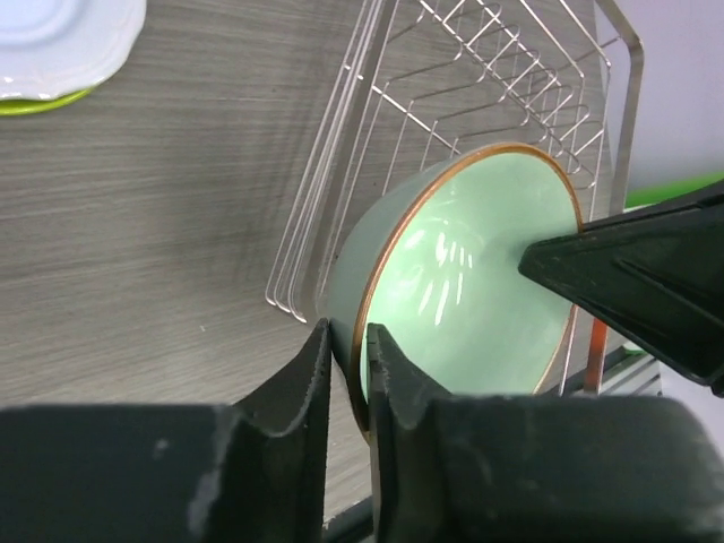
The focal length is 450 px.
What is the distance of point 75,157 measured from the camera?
0.843 ft

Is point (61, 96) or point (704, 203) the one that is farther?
point (61, 96)

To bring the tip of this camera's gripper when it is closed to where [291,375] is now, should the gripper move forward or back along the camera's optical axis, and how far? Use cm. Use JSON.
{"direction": "back", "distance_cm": 5.4}

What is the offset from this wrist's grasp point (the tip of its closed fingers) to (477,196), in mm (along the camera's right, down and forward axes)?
(49, -49, 26)

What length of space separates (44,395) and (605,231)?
29.5cm

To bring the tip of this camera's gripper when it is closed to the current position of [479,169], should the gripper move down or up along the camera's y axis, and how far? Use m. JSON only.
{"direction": "up", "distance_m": 0.057}

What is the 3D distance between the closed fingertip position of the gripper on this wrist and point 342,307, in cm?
1.6

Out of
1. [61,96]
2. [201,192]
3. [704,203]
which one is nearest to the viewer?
[704,203]

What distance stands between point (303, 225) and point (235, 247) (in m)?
0.06

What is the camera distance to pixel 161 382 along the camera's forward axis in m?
0.28

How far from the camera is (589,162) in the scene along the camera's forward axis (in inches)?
24.61

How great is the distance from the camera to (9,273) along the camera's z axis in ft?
0.78

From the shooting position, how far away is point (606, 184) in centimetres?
65.2

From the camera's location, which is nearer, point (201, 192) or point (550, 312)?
point (550, 312)

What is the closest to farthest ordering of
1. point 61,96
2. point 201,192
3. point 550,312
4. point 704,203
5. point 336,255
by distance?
point 704,203 → point 550,312 → point 61,96 → point 201,192 → point 336,255

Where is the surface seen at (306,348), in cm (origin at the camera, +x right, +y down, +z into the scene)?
(-1.5, 1.9, 11.5)

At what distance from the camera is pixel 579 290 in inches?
7.16

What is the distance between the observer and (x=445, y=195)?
175 millimetres

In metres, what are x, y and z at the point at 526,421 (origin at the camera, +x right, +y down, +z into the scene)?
(0.012, 0.011, 0.034)

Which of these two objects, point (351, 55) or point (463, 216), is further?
point (351, 55)

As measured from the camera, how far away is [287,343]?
336 mm

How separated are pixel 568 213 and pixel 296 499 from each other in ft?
0.52

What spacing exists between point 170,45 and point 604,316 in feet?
0.99

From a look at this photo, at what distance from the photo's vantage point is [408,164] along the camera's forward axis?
415 mm

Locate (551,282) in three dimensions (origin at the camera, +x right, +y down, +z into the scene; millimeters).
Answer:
(79, 3, 186)

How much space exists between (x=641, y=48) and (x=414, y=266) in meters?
0.44
